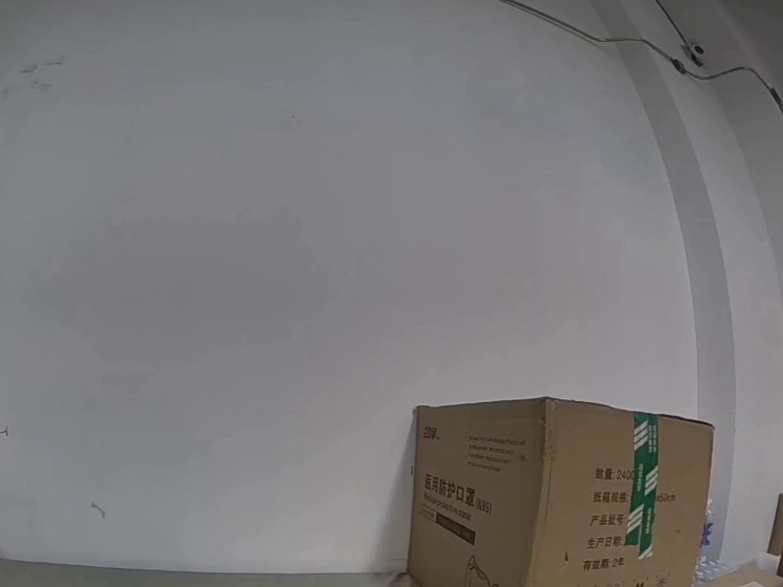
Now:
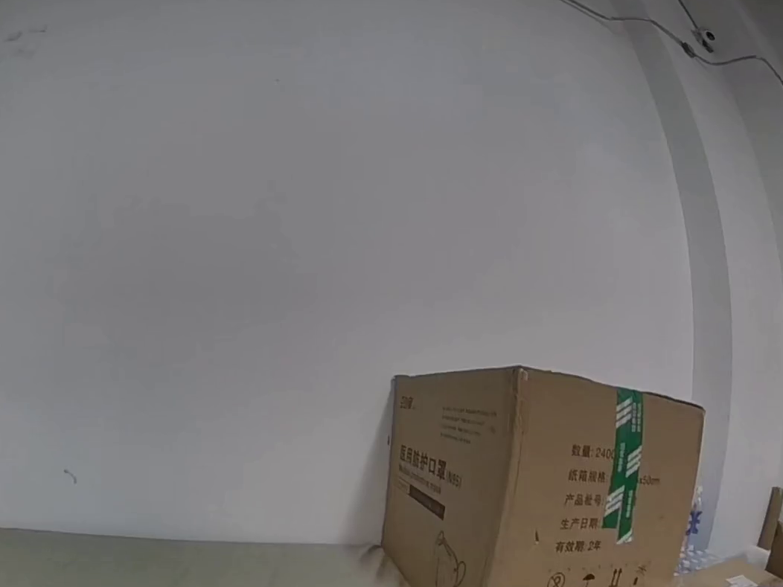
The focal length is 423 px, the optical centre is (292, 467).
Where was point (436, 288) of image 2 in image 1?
[453, 319]
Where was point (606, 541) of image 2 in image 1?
[629, 557]
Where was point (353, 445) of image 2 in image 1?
[378, 475]
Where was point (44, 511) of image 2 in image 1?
[70, 544]
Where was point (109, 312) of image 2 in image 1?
[135, 346]
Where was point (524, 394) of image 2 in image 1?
[551, 423]
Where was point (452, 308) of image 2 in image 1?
[469, 339]
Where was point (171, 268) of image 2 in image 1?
[197, 303]
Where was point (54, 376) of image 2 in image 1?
[81, 410]
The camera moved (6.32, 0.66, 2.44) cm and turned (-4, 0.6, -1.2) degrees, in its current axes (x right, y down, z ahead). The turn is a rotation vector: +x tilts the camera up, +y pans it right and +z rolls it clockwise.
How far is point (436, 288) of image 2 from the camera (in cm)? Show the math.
Match in image 1: (453, 319)
Lens distortion: too large to triangulate
Estimated depth ≈ 112.0 cm
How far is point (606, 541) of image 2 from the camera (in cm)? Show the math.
Match in image 1: (629, 557)
Lens distortion: too large to triangulate
Estimated depth ≈ 62.2 cm
